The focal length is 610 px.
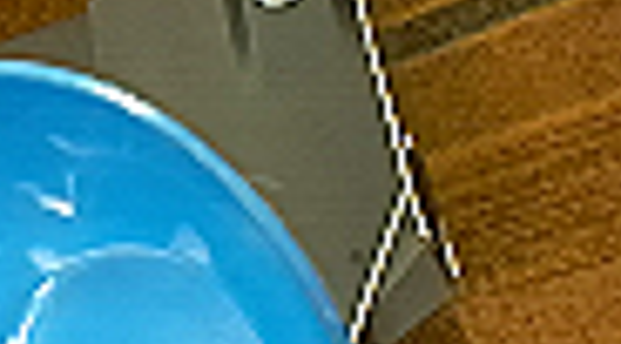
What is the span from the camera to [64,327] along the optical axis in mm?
176

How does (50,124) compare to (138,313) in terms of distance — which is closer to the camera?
(50,124)

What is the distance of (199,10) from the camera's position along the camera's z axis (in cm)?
48.1

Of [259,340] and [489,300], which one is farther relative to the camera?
[489,300]

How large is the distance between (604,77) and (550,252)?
19.5cm

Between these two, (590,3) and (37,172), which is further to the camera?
(590,3)

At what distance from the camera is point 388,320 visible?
448mm

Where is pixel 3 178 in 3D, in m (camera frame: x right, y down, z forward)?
(-0.082, 0.002, 0.155)

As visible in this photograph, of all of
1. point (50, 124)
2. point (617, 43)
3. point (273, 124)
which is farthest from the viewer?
point (617, 43)

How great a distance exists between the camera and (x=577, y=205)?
68.0 cm

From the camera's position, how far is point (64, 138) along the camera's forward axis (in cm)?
14.2

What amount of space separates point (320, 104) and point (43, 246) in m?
0.296

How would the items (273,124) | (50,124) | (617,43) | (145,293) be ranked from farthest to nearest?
1. (617,43)
2. (273,124)
3. (145,293)
4. (50,124)

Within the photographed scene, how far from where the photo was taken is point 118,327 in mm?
172

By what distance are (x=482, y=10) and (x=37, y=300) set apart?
2.105 ft

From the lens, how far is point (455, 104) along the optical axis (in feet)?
2.330

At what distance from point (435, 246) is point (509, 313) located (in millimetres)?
285

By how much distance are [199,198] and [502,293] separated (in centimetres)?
60.6

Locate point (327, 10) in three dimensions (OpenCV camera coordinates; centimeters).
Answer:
(1.1, -11.9, 45.6)

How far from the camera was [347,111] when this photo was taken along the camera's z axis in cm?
44.1

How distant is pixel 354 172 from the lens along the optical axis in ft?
1.419

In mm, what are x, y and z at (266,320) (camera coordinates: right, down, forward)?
(-11, 37, 150)

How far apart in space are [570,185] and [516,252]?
0.091 metres
